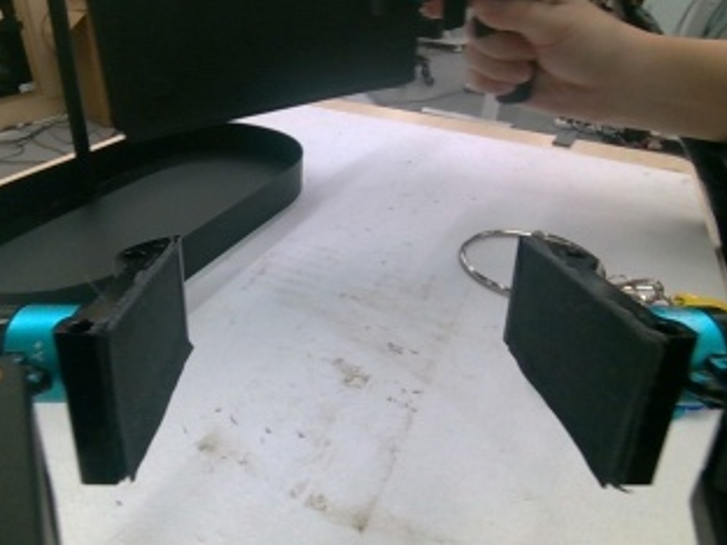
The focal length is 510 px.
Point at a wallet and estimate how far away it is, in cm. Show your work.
Position in the image: (255, 47)
Endpoints: (103, 62), (418, 62)
Size in pixels = 418 − 103 = 315 px
Physical size ≈ 18.8 cm
Distance from the camera = focal length × physical size / size in pixels = 510 × 18.8 / 315 = 30.4 cm
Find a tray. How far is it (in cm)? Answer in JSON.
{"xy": [99, 208], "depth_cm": 38.8}
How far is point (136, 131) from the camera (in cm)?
27.7
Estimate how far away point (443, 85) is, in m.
3.421
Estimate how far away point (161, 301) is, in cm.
9.5
